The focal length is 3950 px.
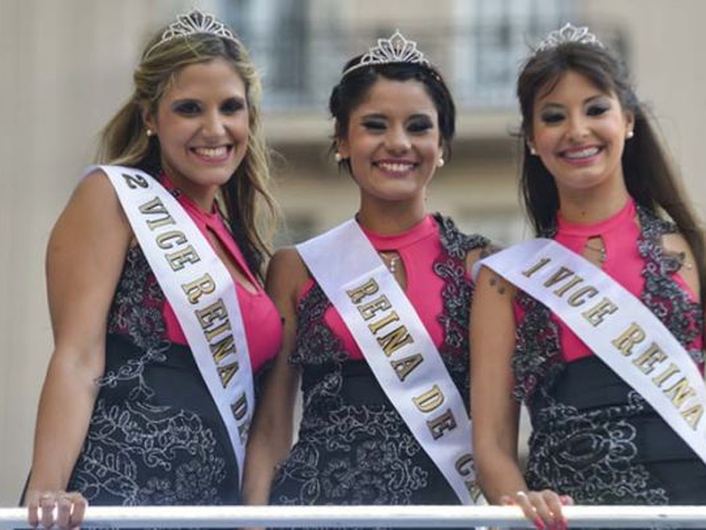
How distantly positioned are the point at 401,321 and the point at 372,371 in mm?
141

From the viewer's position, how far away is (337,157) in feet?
29.0

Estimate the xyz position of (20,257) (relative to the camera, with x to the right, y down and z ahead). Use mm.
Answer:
(-2093, -45, 24836)

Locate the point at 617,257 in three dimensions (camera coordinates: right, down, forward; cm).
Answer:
(55, -1, 816)

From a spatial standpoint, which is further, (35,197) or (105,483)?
(35,197)

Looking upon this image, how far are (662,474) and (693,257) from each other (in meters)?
0.55

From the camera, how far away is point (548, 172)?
8481mm

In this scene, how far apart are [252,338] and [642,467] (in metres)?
1.03

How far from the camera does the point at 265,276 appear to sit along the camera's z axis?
876 centimetres

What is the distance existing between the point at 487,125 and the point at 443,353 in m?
15.9

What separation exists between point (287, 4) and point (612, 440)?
17.8m

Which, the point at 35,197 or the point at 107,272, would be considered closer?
the point at 107,272

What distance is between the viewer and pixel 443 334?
8371 millimetres

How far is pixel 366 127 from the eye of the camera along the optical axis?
858 cm

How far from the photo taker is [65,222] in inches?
320

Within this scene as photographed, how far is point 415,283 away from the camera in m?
8.51

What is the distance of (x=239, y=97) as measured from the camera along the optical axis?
8.49 m

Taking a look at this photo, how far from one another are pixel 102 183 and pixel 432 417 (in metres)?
0.85

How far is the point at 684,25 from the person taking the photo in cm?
2450

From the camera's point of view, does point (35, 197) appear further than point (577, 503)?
Yes

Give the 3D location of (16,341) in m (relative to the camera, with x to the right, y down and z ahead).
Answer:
(-2.09, 0.47, 24.52)
